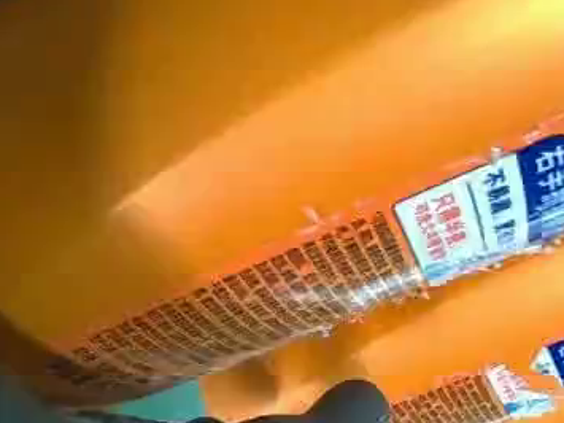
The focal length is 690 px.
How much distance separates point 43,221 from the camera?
3.90 inches

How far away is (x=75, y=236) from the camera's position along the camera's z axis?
9.9 cm

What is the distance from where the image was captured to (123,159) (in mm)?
99

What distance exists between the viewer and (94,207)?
3.92 inches

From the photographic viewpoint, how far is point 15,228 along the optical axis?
98mm
